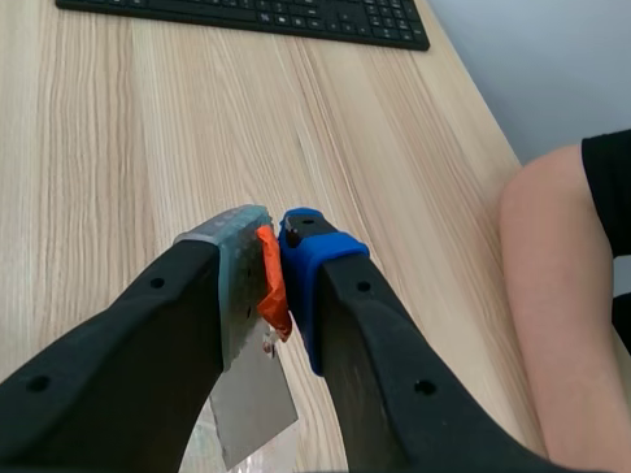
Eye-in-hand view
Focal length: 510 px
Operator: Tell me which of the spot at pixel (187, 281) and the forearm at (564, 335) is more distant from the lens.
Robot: The forearm at (564, 335), by depth.
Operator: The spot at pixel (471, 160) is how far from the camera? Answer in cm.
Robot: I'd say 53.0 centimeters.
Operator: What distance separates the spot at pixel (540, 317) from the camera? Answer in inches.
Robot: It's 15.6 inches away.
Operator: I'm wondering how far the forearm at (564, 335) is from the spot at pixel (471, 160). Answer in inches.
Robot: Best guess: 8.5 inches.
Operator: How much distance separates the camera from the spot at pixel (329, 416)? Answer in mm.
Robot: Its depth is about 349 millimeters.
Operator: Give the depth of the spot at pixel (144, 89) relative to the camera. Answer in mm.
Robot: Around 455 millimeters.
